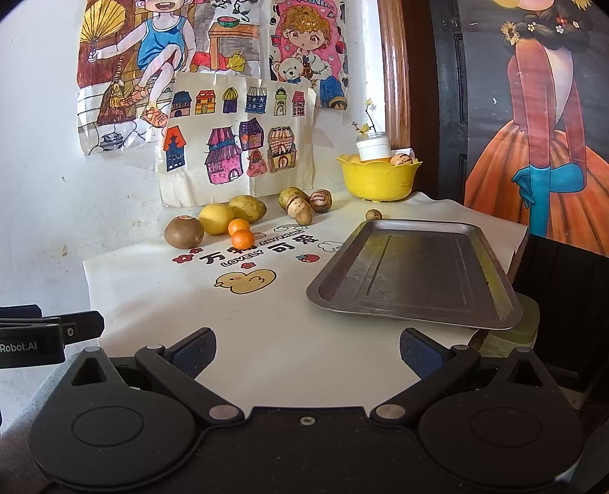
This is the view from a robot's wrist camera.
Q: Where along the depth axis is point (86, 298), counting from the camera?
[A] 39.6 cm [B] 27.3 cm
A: [A]
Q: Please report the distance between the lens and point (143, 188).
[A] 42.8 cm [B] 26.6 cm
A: [A]
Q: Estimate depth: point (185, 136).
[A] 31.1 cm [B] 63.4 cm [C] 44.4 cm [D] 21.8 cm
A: [C]
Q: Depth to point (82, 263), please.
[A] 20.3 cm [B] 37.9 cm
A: [B]
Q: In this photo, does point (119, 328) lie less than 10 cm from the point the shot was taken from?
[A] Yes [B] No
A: [B]
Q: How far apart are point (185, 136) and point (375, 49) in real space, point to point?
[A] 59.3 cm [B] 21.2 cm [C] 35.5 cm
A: [A]
